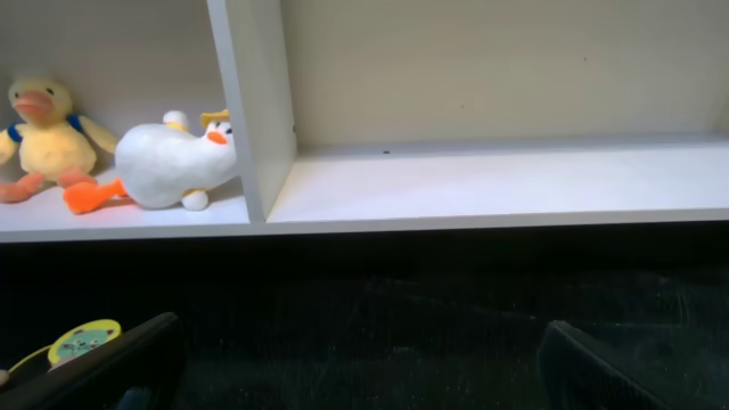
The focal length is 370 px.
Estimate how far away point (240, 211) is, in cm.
32.9
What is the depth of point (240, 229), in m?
0.314
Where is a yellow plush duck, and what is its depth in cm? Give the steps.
Location: (57, 152)
Endpoints: (58, 83), (58, 183)
Size in the image = 183 - 83 = 100 px
Physical size: about 10.6 cm
Depth = focal length * physical size / size in the image = 370 * 10.6 / 100 = 39.2 cm
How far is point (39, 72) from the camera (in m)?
0.406
